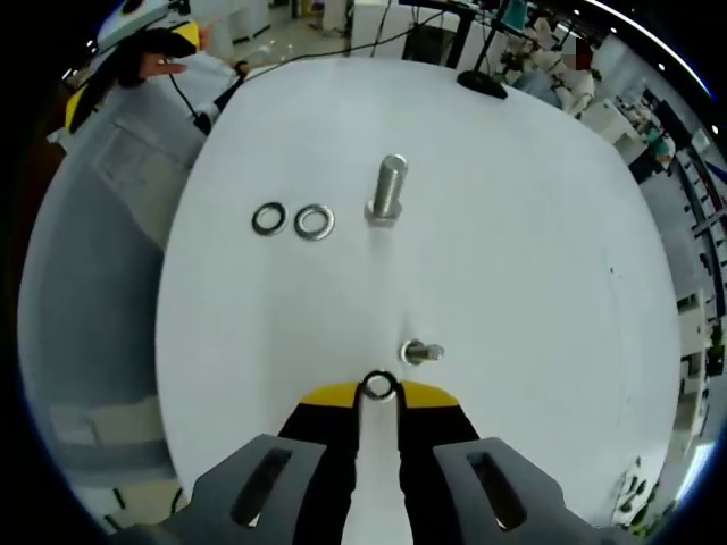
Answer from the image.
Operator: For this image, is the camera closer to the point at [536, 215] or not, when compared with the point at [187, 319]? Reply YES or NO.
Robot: NO
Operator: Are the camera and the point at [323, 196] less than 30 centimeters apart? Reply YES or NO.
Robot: YES
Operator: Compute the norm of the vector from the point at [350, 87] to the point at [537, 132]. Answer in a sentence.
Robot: The actual distance between the point at [350, 87] and the point at [537, 132] is close to 33.9 centimeters.
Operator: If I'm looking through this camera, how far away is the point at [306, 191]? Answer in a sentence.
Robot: From the look of it, the point at [306, 191] is 21.2 centimeters from the camera.
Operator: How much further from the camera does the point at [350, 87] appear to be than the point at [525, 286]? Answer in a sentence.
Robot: The extra depth of the point at [350, 87] over the point at [525, 286] is 7.8 centimeters.
